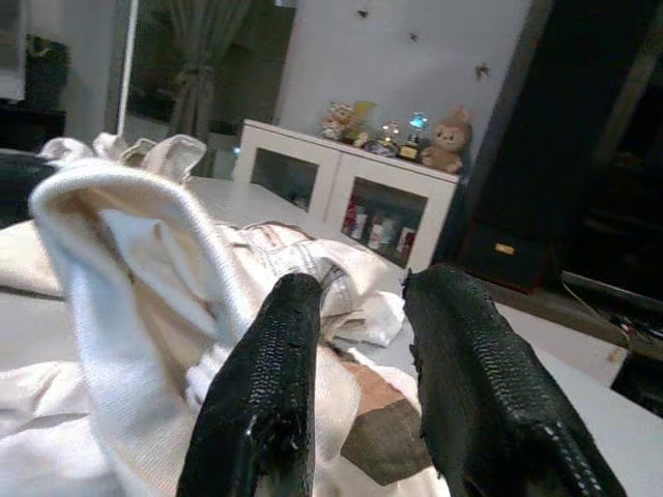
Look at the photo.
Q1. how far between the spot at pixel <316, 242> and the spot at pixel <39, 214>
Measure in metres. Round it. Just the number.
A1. 0.32

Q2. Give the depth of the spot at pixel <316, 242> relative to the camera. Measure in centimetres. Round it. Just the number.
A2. 46

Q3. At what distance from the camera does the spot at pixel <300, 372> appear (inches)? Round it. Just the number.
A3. 3

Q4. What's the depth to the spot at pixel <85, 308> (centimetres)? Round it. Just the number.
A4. 18

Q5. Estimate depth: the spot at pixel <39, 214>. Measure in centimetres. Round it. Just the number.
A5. 16

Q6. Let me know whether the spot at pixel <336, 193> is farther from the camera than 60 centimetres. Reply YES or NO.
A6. YES.

